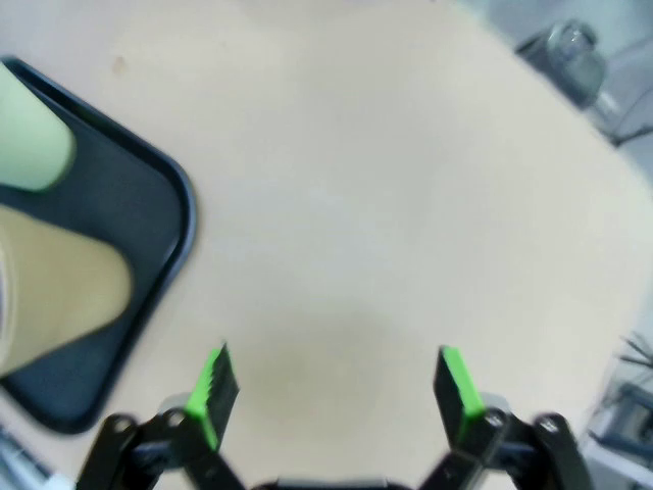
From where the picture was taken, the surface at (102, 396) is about 24.0 cm away.
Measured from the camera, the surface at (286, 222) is 27.4 cm away.
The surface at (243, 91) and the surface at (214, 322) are 18.3 cm apart.
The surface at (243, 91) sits 27.3 cm from the camera.
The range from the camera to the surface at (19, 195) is 23.7 cm.
